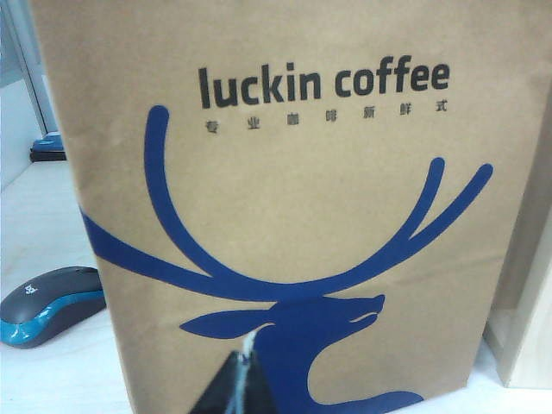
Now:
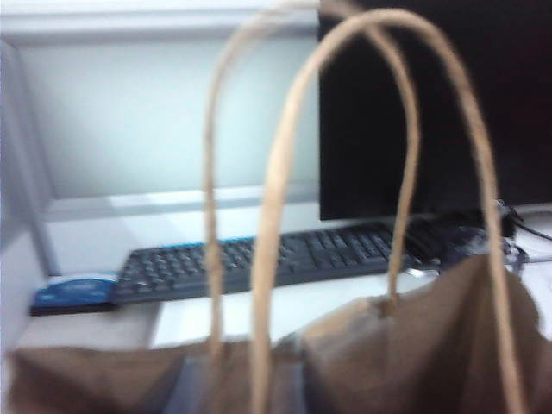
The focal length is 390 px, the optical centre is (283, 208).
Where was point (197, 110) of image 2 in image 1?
out of view
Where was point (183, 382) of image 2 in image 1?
on the gripper
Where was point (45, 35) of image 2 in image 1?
out of view
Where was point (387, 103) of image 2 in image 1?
out of view
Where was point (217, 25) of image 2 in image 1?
out of view
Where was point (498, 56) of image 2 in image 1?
out of view
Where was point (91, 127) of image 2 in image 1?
out of view
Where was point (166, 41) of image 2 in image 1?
out of view
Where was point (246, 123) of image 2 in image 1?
out of view
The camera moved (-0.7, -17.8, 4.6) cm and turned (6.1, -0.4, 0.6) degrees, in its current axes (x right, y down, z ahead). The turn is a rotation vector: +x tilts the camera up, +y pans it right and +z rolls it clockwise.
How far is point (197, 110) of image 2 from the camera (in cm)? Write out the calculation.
In image 1: out of view, so can't triangulate
Estimated depth ≈ 62.9 cm
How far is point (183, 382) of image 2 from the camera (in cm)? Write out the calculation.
In image 1: it moves with the camera, so can't triangulate
Estimated depth ≈ 8.4 cm
